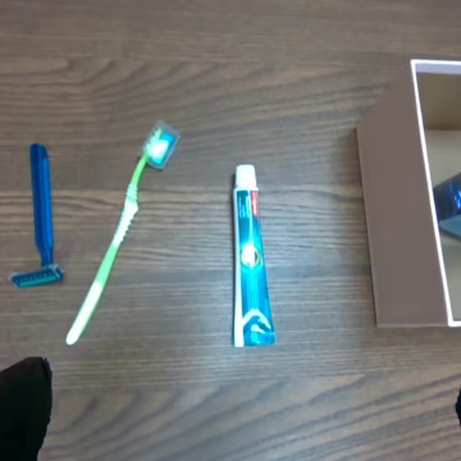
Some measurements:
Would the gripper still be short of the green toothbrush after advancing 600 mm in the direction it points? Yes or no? no
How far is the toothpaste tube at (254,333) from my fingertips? 231 mm
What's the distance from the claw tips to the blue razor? 264 mm
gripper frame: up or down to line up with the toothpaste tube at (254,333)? down
